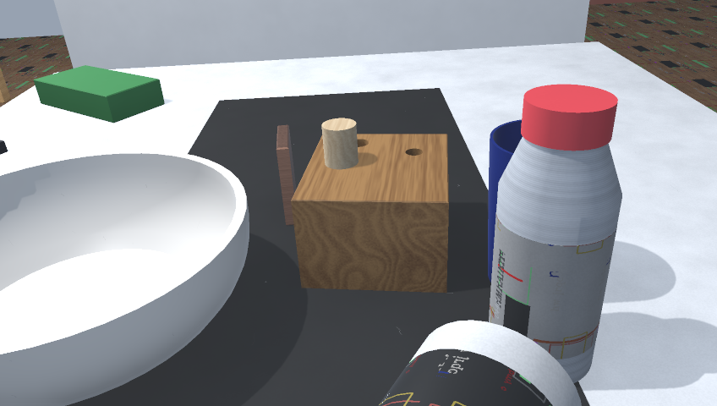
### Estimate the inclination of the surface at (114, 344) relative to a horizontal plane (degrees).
Approximately 84°

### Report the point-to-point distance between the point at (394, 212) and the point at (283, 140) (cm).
Approximately 10 cm

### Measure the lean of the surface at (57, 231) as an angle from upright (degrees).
Approximately 43°

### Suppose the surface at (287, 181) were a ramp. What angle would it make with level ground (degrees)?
Approximately 90°

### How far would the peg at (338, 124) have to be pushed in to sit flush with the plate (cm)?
Approximately 2 cm

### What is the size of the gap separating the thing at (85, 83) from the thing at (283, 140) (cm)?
Approximately 25 cm

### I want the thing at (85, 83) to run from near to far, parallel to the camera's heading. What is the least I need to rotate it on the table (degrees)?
Approximately 54°

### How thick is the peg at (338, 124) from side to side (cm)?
Approximately 2 cm

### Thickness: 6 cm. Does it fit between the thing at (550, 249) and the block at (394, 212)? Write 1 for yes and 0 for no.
0

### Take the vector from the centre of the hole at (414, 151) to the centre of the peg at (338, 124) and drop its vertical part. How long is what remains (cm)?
Approximately 4 cm

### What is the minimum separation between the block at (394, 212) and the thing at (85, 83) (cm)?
Approximately 28 cm

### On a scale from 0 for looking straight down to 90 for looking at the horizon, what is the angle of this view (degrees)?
Approximately 62°

